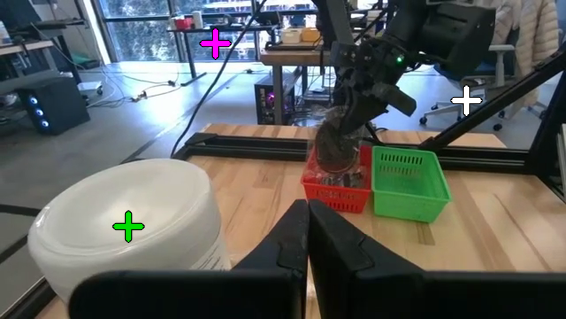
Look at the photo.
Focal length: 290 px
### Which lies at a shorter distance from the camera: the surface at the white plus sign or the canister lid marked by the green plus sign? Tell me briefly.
Pretty sure it's the canister lid marked by the green plus sign.

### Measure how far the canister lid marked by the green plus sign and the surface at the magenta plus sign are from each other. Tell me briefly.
My estimate is 484.7 centimeters.

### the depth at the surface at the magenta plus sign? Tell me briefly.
Somewhere near 450.3 centimeters.

